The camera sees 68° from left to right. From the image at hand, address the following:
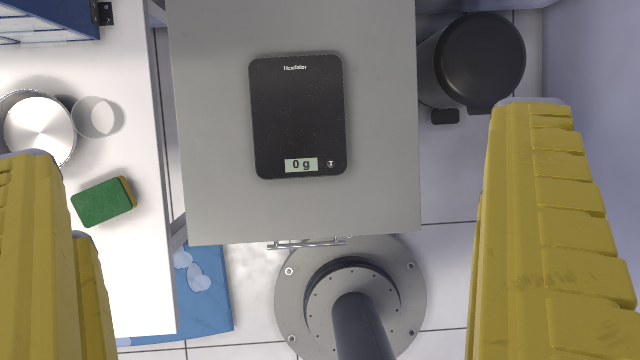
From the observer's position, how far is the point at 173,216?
1.638 m

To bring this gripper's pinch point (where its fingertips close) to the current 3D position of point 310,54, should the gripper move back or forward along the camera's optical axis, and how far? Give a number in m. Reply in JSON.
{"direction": "forward", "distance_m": 0.717}

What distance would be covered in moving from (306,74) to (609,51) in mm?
914

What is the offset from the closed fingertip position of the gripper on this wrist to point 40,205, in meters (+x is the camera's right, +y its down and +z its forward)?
(-0.053, 0.005, -0.038)

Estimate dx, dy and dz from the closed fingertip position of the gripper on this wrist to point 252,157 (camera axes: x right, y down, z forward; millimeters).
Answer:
(-115, -43, 738)

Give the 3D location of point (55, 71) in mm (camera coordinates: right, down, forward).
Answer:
(-470, -193, 840)

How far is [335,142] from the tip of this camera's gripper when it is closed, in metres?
0.727

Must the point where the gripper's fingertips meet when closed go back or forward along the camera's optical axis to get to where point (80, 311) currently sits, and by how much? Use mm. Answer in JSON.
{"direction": "back", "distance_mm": 26}

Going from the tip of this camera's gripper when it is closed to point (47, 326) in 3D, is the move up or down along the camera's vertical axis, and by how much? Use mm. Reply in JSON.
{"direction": "down", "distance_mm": 23}

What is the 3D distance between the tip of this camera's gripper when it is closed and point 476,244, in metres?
0.059

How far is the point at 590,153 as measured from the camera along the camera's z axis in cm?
137.7

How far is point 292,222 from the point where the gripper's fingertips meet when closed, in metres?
0.763

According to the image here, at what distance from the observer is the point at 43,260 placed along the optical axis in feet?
0.304

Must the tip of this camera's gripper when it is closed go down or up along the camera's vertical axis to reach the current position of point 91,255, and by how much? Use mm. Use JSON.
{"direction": "down", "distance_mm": 21}

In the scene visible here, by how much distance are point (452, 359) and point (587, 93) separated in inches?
40.58

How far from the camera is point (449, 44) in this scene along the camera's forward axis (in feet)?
4.035

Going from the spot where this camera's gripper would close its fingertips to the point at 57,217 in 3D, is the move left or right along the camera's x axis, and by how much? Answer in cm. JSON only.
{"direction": "left", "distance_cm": 4.9}

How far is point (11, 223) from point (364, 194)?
81.5 cm

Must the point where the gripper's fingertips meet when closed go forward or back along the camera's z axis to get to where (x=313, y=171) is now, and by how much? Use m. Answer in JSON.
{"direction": "forward", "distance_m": 0.728}

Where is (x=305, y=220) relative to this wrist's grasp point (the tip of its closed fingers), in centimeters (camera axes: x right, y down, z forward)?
(-1.6, 7.6, 75.8)
